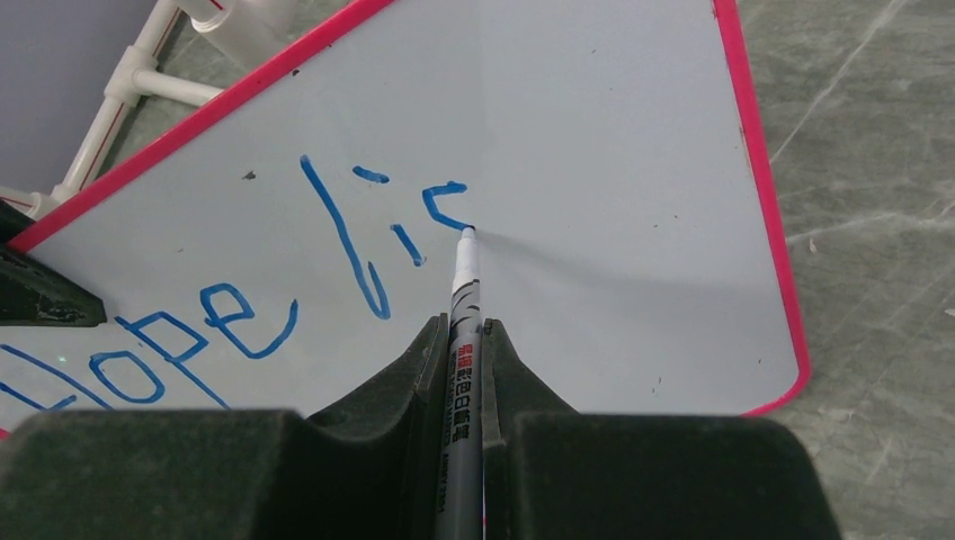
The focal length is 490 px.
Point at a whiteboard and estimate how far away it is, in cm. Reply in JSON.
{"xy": [538, 123], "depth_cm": 16.7}
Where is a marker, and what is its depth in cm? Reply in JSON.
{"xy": [458, 501], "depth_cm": 8.3}
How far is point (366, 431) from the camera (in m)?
0.06
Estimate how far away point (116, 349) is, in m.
0.20
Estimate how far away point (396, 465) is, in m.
0.07
